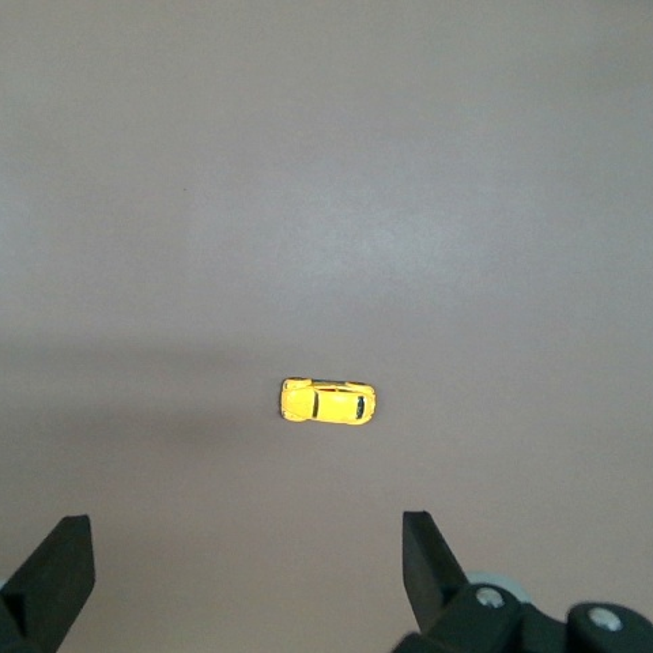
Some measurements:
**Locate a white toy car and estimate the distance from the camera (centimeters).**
can't see any white toy car

